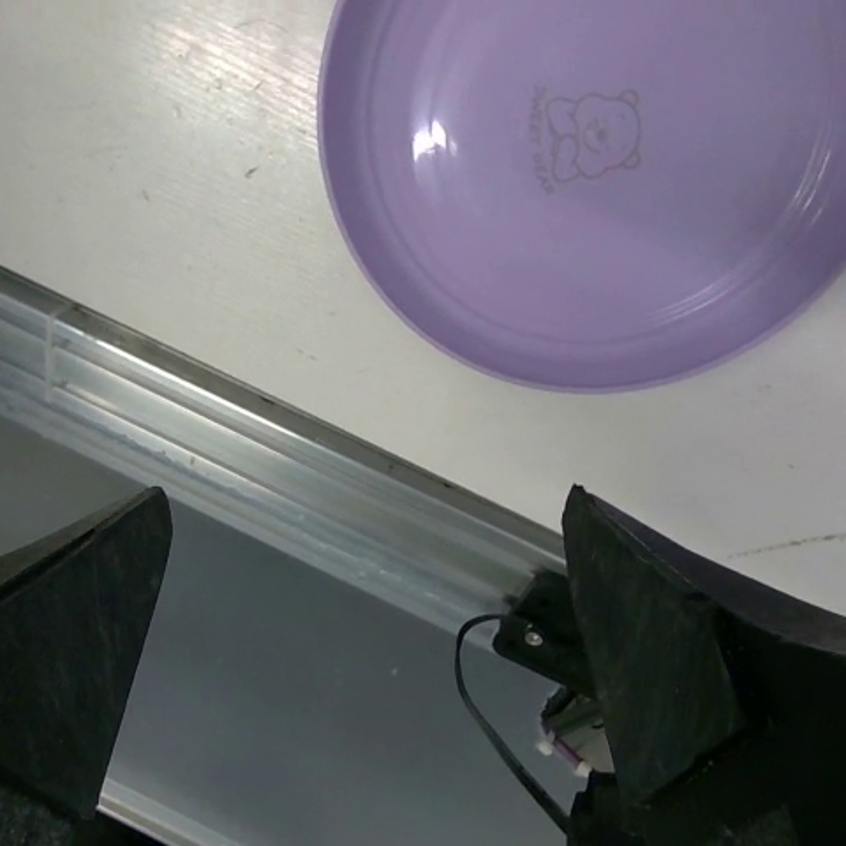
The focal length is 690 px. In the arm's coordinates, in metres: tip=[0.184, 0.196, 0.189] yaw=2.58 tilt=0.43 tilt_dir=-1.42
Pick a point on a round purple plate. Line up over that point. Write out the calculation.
Round purple plate: at (594, 192)
Going straight down, the gripper lands at: (500, 253)
Offset right in the picture ≈ 0.035 m
Offset up in the picture ≈ 0.028 m
Picture right, in the arm's axes = (cos(yaw), sin(yaw)) = (cos(2.58), sin(2.58)) = (-0.846, 0.533)
Picture up, in the arm's axes = (-sin(yaw), cos(yaw)) = (-0.533, -0.846)
Move = offset right × picture right + offset up × picture up = 0.035 × (-0.846, 0.533) + 0.028 × (-0.533, -0.846) = (-0.045, -0.005) m
Target = tip + move = (0.184, 0.196) + (-0.045, -0.005) = (0.139, 0.191) m
Length of the move = √((-0.045)² + (-0.005)²) = 0.045 m
Already lined up (within 0.02 m)? 0.045 ≥ 0.02, so no
